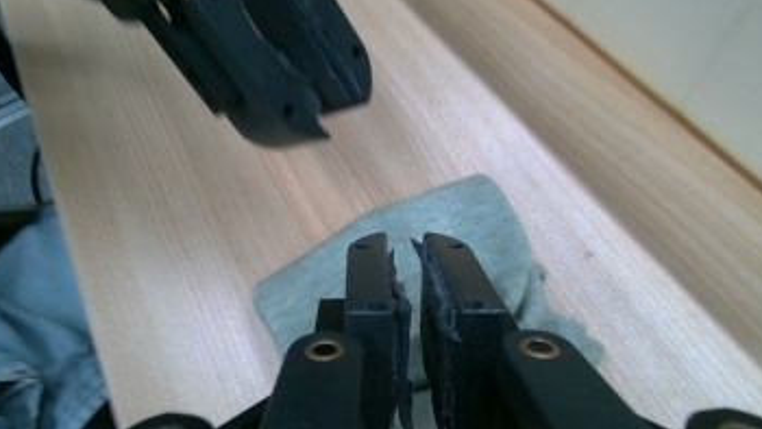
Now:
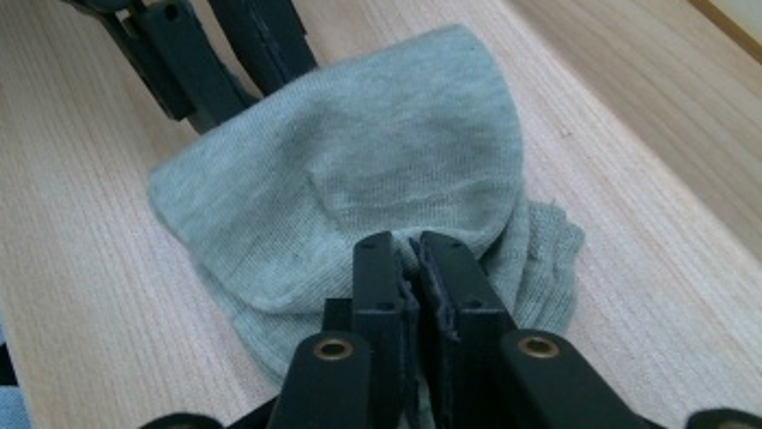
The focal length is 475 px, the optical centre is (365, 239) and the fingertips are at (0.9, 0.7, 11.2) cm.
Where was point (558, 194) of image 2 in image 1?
[583, 308]
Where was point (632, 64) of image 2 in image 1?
[645, 190]
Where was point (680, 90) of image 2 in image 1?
[688, 214]
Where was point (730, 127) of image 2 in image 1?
[734, 248]
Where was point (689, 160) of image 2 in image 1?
[699, 277]
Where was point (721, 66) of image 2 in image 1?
[724, 192]
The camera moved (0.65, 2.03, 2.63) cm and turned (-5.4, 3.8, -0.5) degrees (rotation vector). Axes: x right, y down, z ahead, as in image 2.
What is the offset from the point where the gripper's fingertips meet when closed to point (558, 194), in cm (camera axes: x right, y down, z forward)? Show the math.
Same point in image 1: (583, 308)
Lens distortion: small
Without the rotation = (583, 308) rotated by (5.4, -3.8, 0.5) degrees = (544, 263)
Disparity in y = 263 - 194 = 69 px
Pixels from centre = 263 - 239 = 24 px
Depth = (focal length × move down - pixels from centre × move ahead) / disparity = (475 × 2.03 - 24 × 2.63) / 69 = (964.25 - 63.12) / 69 = 901.13 / 69 = 13.1 cm
Right of the camera = (x - centre x) × depth / focal length = (558 - 365) × 13.1 / 475 = 5.3 cm
Down from the camera = (y - centre y) × depth / focal length = (194 - 239) × 13.1 / 475 = -1.2 cm
Offset = (right, down, depth) - fingertips = (5.3, -1.2, 13.1) - (0.9, 0.7, 11.2) = (4.4, -1.9, 1.9) cm
Would the fingertips close on that exact spot? no
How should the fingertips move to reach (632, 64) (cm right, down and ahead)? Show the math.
Same point in image 1: (645, 190)
Lens distortion: small
Without the rotation = (645, 190) rotated by (5.4, -3.8, 0.5) degrees = (608, 149)
Disparity in y = 149 - 64 = 85 px
Pixels from centre = 149 - 239 = -90 px
Depth = (focal length × move down - pixels from centre × move ahead) / disparity = (475 × 2.03 - (-90) × 2.63) / 85 = (964.25 - (-236.7)) / 85 = 1200.95 / 85 = 14.1 cm
Right of the camera = (x - centre x) × depth / focal length = (632 - 365) × 14.1 / 475 = 7.9 cm
Down from the camera = (y - centre y) × depth / focal length = (64 - 239) × 14.1 / 475 = -5.2 cm
Offset = (right, down, depth) - fingertips = (7.9, -5.2, 14.1) - (0.9, 0.7, 11.2) = (7.0, -5.9, 2.9) cm
Would the fingertips close on that exact spot? no
